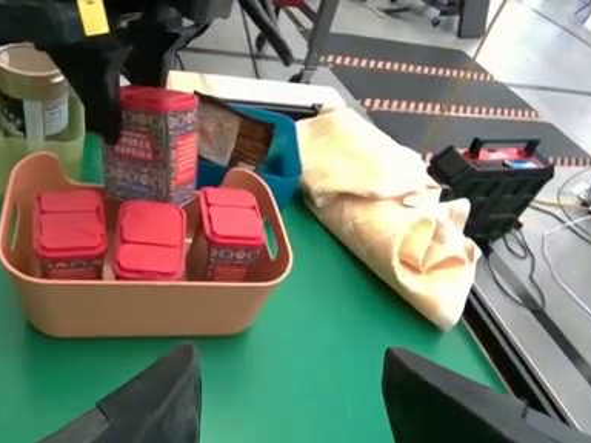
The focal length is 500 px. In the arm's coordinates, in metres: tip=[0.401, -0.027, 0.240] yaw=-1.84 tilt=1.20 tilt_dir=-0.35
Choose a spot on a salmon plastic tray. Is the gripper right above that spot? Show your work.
Salmon plastic tray: at (74, 308)
Going straight down, the gripper lands: below the picture
Error right in the picture: about -0.095 m
Error up in the picture: about 0.165 m
Picture right, in the arm's axes = (cos(yaw), sin(yaw)) = (cos(-1.84), sin(-1.84)) = (-0.266, -0.964)
Picture up, in the arm's axes = (-sin(yaw), cos(yaw)) = (0.964, -0.266)
Move = error right * picture right + error up * picture up = -0.095 * (-0.266, -0.964) + 0.165 * (0.964, -0.266) = (0.184, 0.048) m
New position = tip + move = (0.401, -0.027) + (0.184, 0.048) = (0.585, 0.021) m
Distance to move = sqrt(0.184^2 + 0.048^2) = 0.190 m
Lined up (within 0.02 m)? 0.190 >= 0.02, so no
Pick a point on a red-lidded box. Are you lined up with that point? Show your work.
Red-lidded box: at (148, 256)
Going straight down, the gripper lands: below the picture
Error right in the picture: about -0.052 m
Error up in the picture: about 0.190 m
Picture right, in the arm's axes = (cos(yaw), sin(yaw)) = (cos(-1.84), sin(-1.84)) = (-0.266, -0.964)
Picture up, in the arm's axes = (-sin(yaw), cos(yaw)) = (0.964, -0.266)
Move = error right * picture right + error up * picture up = -0.052 * (-0.266, -0.964) + 0.190 * (0.964, -0.266) = (0.197, 0.000) m
New position = tip + move = (0.401, -0.027) + (0.197, 0.000) = (0.598, -0.027) m
Distance to move = sqrt(0.197^2 + 0.000^2) = 0.197 m
Lined up (within 0.02 m)? 0.197 >= 0.02, so no
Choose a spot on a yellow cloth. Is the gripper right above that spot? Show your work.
Yellow cloth: at (371, 189)
Going straight down, the gripper lands: below the picture
Error right in the picture: about 0.150 m
Error up in the picture: about 0.377 m
Picture right, in the arm's axes = (cos(yaw), sin(yaw)) = (cos(-1.84), sin(-1.84)) = (-0.266, -0.964)
Picture up, in the arm's axes = (-sin(yaw), cos(yaw)) = (0.964, -0.266)
Move = error right * picture right + error up * picture up = 0.150 * (-0.266, -0.964) + 0.377 * (0.964, -0.266) = (0.324, -0.245) m
New position = tip + move = (0.401, -0.027) + (0.324, -0.245) = (0.725, -0.272) m
Distance to move = sqrt(0.324^2 + (-0.245)^2) = 0.406 m
Lined up (within 0.02 m)? 0.406 >= 0.02, so no
